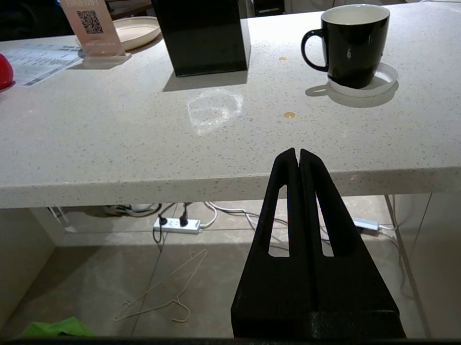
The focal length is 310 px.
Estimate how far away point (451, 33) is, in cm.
55.2
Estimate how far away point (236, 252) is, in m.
1.298
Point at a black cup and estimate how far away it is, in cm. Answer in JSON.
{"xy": [354, 43], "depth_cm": 40.8}
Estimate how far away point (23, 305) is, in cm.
123.7
